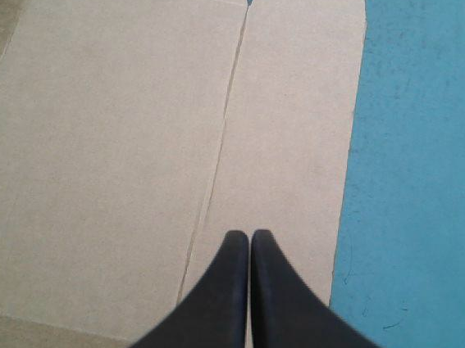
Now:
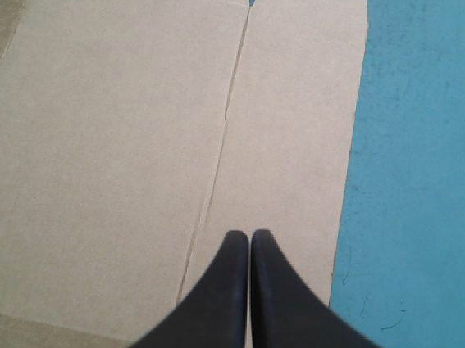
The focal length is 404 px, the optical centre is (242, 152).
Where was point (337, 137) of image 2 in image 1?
[337, 135]
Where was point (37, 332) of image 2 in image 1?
[37, 333]
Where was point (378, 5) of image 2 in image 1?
[377, 3]
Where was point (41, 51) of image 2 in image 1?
[40, 52]
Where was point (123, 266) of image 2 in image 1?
[123, 266]
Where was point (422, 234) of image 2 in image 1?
[423, 232]
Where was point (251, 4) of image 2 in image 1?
[249, 4]
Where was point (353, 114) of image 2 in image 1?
[353, 112]
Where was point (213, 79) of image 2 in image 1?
[212, 78]
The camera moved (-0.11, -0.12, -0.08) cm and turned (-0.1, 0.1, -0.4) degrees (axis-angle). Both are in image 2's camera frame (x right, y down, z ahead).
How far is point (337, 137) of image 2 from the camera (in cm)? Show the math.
Same point in image 1: (337, 135)
Lens distortion: small
Corrected for the turn = (337, 135) rotated by (0.1, -0.1, 0.4) degrees = (336, 135)
Shift in y = 135 − 137 = -2 px, too small to triangulate
Depth ≈ 31.5 cm
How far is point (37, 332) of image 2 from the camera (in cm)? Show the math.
Same point in image 1: (37, 333)
Lens distortion: small
Corrected for the turn = (37, 333) rotated by (0.1, -0.1, 0.4) degrees = (35, 331)
Shift in x = 35 − 37 = -2 px, too small to triangulate
Depth ≈ 26.8 cm
